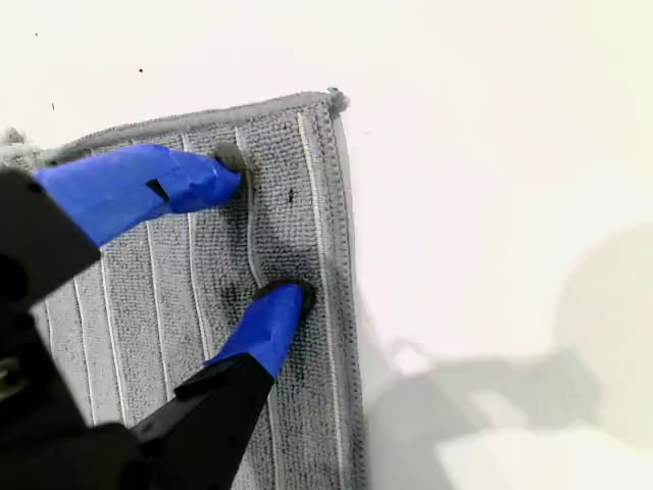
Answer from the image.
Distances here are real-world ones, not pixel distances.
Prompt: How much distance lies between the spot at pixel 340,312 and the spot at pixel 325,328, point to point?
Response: 0.7 cm.

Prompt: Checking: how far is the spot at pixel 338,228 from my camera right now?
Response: 12.4 cm.

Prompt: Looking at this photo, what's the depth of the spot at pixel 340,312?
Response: 12.9 cm.

